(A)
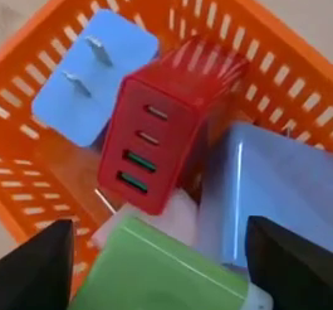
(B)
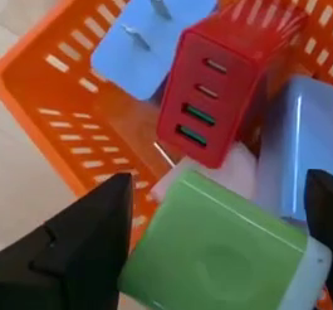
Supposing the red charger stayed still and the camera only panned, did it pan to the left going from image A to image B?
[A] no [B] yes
[B] yes
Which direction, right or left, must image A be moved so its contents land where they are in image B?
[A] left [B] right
[B] right
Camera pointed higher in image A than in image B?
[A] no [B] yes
[B] yes
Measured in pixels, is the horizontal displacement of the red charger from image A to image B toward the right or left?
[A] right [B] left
[A] right
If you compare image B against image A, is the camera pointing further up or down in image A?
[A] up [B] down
[A] up
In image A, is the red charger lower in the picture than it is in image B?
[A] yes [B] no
[A] yes
